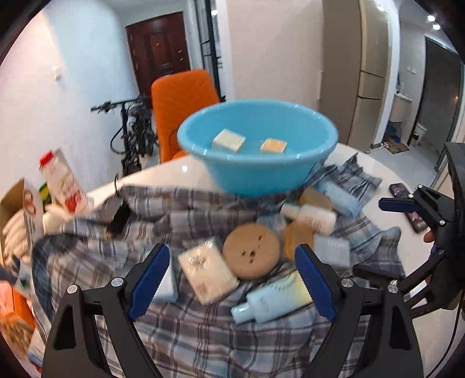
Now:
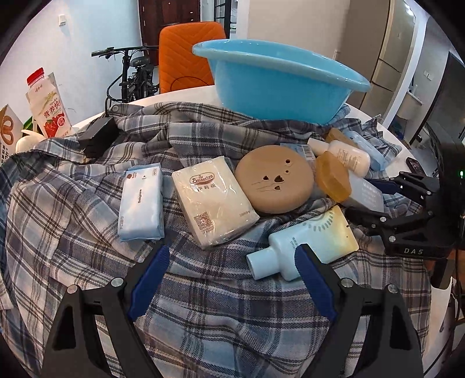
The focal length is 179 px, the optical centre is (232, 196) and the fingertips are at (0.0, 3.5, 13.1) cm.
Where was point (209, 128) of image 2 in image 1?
[200, 216]
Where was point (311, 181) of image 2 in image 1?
[277, 252]
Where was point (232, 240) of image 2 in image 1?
[222, 299]
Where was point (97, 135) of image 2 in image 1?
[115, 217]
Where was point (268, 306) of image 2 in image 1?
[248, 339]
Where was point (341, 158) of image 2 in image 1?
[307, 223]
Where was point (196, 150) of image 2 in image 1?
[193, 235]
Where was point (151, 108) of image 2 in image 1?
[154, 191]
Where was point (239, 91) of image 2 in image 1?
[222, 177]
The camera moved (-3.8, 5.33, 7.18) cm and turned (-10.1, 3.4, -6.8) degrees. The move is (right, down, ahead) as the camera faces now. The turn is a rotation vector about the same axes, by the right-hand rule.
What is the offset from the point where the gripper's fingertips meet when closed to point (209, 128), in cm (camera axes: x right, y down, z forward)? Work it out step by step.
Same point in image 1: (200, 216)
Lens distortion: too large to triangulate
Depth: about 19.0 cm
Right of the camera: about -2.6 cm
Down from the camera: about -7.7 cm
Offset = (right, down, depth) - fingertips = (-2.6, -7.7, 19.0) - (0.0, 3.5, 13.1) = (-2.6, -11.2, 5.9) cm
Would closing now pinch that exact spot? no
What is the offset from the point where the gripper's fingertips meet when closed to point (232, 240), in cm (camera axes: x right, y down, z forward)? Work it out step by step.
Same point in image 1: (222, 299)
Lens distortion: too large to triangulate
Depth: about 14.1 cm
Right of the camera = (x - centre x) * depth / focal length = (232 - 232) * 14.1 / 179 = 0.0 cm
Down from the camera = (y - centre y) * depth / focal length = (240 - 196) * 14.1 / 179 = 3.5 cm
Offset = (right, down, depth) - fingertips = (0.0, 3.5, 14.1) - (0.0, 3.5, 13.1) = (0.0, 0.0, 1.0) cm
Would closing now pinch that exact spot? maybe
